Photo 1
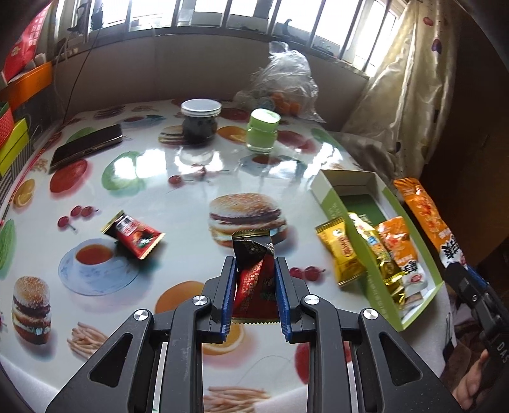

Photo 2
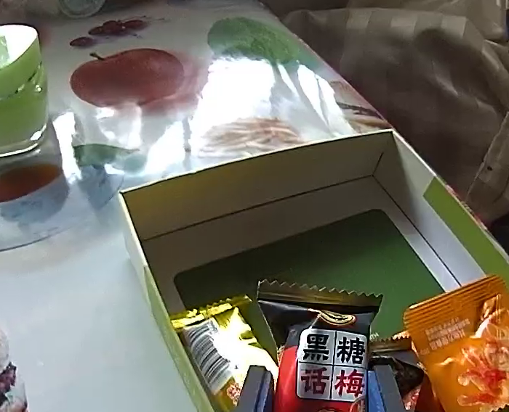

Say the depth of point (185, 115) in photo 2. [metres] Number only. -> 0.278
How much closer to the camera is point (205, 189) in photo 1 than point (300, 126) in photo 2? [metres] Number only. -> 0.037
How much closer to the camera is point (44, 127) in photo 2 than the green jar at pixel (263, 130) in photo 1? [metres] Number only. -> 0.052
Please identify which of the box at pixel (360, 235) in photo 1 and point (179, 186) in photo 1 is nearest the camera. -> box at pixel (360, 235) in photo 1
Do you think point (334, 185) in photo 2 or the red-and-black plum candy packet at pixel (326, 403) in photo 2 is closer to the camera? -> red-and-black plum candy packet at pixel (326, 403) in photo 2
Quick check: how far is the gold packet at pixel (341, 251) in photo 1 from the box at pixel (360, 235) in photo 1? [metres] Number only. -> 0.030
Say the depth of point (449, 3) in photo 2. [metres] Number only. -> 0.540
